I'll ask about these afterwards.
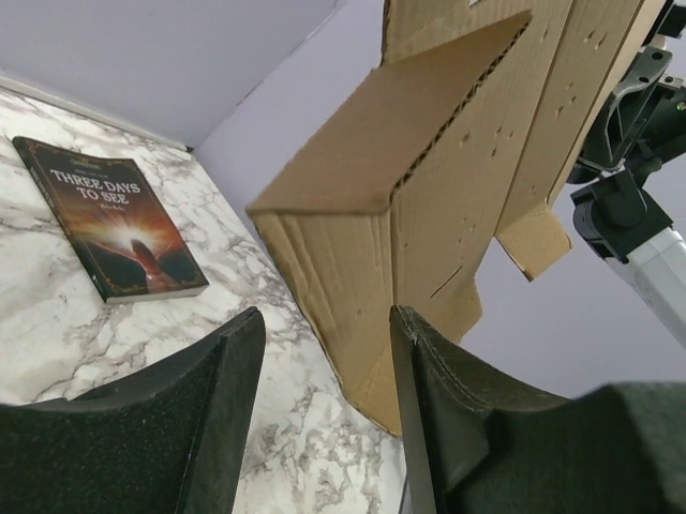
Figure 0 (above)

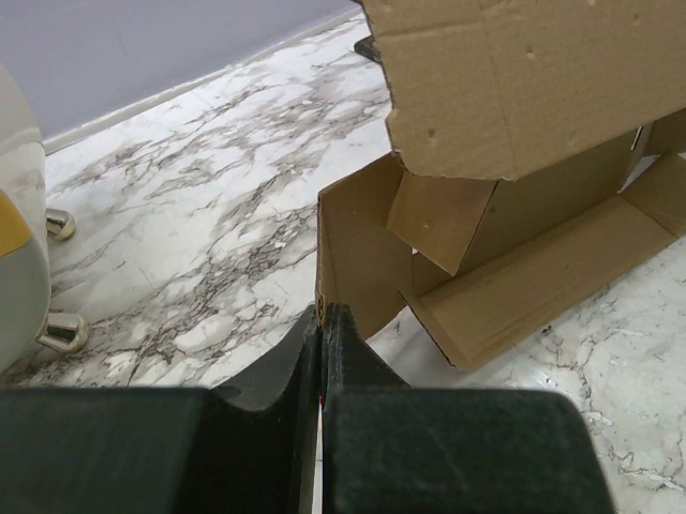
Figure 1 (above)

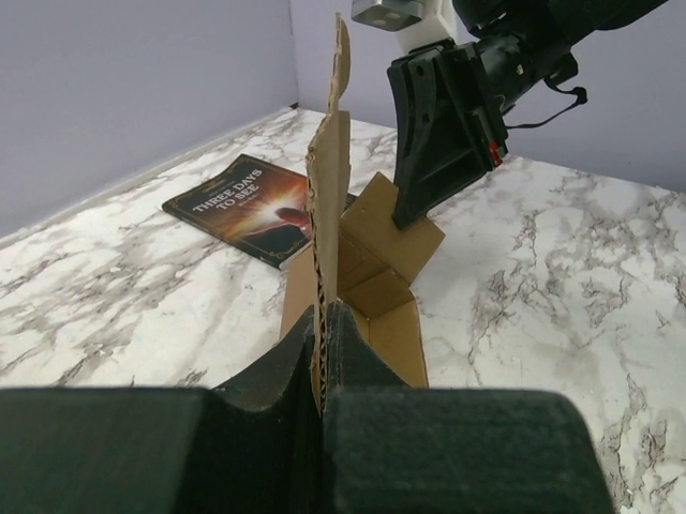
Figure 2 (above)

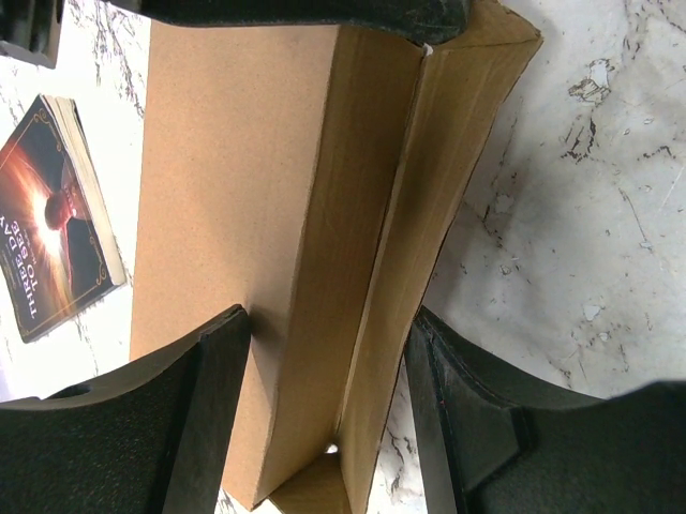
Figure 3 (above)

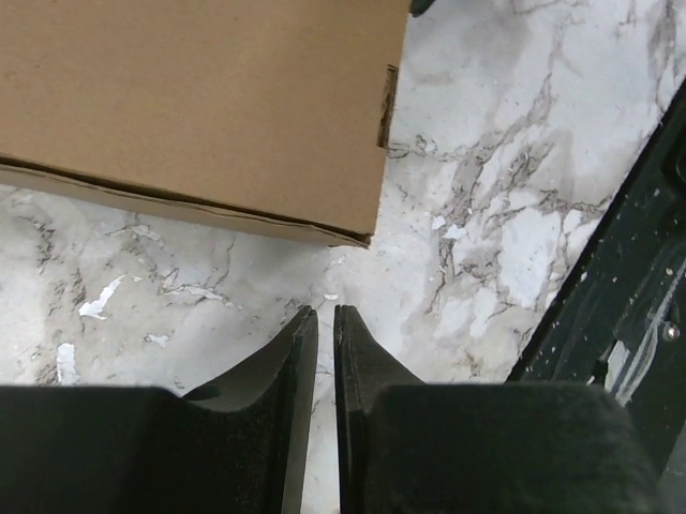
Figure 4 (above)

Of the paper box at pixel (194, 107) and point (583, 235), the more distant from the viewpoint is point (583, 235).
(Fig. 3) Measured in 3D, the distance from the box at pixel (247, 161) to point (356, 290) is 59 mm.
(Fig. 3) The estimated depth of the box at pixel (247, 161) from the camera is 133 mm.
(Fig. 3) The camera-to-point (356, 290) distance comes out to 154 mm.
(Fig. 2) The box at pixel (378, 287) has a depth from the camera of 339 mm.
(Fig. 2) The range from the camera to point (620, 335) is 370 mm.
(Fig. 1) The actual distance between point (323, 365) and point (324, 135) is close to 334 mm.
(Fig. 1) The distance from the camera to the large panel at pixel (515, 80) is 123 mm.
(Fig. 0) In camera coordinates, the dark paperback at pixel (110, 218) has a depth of 466 mm.
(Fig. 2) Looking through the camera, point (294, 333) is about 113 mm away.
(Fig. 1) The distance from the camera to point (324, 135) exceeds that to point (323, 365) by 300 mm.
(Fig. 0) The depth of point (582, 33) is 163 mm.
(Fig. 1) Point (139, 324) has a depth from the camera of 283 mm.
